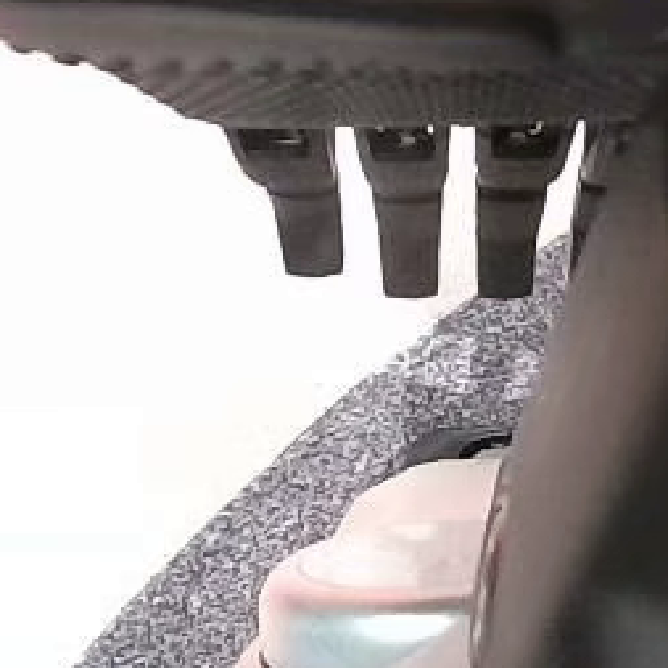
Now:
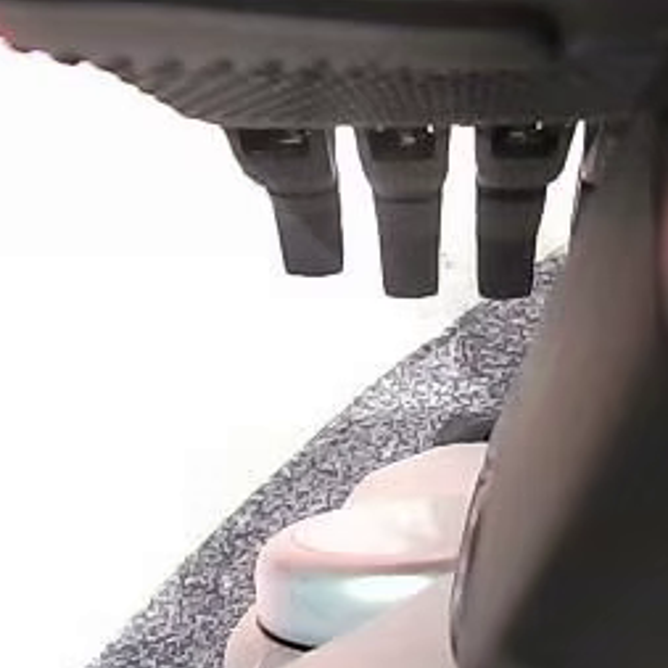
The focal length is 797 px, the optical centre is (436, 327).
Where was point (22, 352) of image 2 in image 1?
out of view
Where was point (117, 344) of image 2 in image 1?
[76, 355]
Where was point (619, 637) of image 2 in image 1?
on the gripper
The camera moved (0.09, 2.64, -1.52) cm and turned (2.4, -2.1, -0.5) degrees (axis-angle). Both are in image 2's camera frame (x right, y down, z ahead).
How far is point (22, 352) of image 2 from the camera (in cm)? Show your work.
Match in image 1: out of view, so can't triangulate
Depth ≈ 53.1 cm
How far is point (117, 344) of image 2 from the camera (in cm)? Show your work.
Match in image 1: (76, 355)
Lens distortion: small
With the camera's turn undone = (76, 355) rotated by (-2.4, 2.1, 0.5) degrees = (109, 385)
Shift in y = 385 − 344 = 41 px
Pixels from centre = 385 − 327 = 58 px
Depth = (focal length × move down − pixels from centre × move ahead) / shift = (797 × 2.64 − 58 × (-1.52)) / 41 = (2104.08 − (-88.16)) / 41 = 2192.24 / 41 = 53.5 cm
